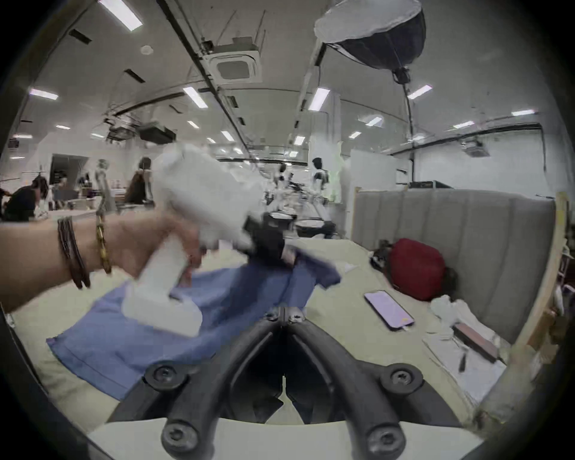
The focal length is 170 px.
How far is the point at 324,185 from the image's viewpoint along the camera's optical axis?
3018 millimetres

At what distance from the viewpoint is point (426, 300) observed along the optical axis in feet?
1.238

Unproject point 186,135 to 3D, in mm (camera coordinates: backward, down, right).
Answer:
(-5773, -4092, -4379)

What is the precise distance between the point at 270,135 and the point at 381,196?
7.578 metres

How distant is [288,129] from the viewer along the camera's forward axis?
685.1cm

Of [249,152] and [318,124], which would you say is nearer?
[318,124]

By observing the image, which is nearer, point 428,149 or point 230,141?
point 428,149

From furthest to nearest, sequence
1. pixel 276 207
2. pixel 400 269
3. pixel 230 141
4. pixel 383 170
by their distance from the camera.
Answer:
1. pixel 230 141
2. pixel 276 207
3. pixel 383 170
4. pixel 400 269

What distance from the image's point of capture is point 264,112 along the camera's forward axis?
19.415ft

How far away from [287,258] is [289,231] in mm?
3444

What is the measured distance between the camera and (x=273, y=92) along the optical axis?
15.650 ft

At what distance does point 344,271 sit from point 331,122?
6.162 metres

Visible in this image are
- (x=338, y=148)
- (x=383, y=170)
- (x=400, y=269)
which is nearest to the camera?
(x=400, y=269)

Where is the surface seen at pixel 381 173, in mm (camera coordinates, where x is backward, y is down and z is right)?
(-2816, -1074, 1778)

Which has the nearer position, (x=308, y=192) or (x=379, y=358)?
(x=379, y=358)

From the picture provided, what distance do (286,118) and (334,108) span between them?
7.111 feet

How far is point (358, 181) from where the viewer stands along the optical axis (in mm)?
2901

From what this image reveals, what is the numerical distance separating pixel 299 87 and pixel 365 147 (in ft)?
12.656

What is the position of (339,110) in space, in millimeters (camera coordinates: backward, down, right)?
(-5005, -4310, 1856)

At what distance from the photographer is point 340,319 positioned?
1.122ft

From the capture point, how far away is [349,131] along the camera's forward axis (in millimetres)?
5950

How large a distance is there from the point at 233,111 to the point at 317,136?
3544 millimetres

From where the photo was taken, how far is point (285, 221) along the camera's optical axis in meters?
3.843
